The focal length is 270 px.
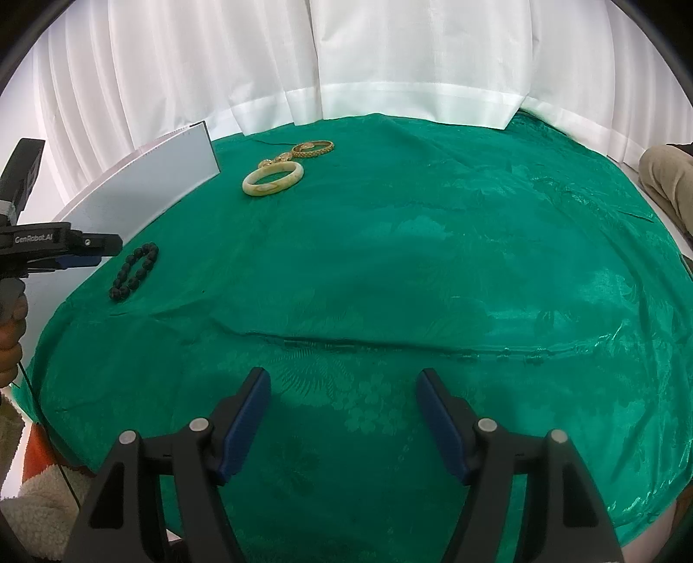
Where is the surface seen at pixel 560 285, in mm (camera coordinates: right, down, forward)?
(143, -12, 135)

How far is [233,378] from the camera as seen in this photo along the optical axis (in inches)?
4.96

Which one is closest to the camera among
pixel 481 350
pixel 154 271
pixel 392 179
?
pixel 481 350

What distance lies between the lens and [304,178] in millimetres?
276

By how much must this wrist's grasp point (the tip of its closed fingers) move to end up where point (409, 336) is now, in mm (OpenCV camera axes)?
(31, -20, 2)

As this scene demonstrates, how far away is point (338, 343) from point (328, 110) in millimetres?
523

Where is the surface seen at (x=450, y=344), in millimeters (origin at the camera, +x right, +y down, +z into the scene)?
(52, 21, 124)

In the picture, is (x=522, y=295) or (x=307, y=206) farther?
(x=307, y=206)

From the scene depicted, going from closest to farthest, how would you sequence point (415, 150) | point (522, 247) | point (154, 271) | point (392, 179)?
point (522, 247)
point (154, 271)
point (392, 179)
point (415, 150)

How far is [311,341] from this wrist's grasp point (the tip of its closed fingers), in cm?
2.6

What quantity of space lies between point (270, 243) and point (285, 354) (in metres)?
0.103

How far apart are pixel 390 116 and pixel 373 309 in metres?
0.477

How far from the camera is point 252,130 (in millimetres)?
473

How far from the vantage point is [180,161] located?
28.7 cm

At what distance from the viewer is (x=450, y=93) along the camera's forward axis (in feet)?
1.165

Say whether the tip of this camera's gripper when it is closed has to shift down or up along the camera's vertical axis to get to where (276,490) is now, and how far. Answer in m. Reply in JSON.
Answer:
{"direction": "down", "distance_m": 0.043}

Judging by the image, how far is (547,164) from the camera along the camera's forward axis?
262 mm

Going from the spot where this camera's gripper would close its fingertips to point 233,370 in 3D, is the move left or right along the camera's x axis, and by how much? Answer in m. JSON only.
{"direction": "left", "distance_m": 0.060}

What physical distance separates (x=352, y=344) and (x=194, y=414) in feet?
0.302

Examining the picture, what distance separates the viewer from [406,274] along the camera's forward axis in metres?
0.158

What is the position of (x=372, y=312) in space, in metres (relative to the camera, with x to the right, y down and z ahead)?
(0.015, 0.005, 0.144)

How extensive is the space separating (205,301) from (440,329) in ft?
0.490

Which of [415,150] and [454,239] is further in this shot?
[415,150]

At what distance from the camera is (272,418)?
4.40 inches

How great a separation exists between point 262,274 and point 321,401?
0.098 metres

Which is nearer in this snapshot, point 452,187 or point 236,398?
point 236,398

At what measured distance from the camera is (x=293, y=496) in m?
0.088
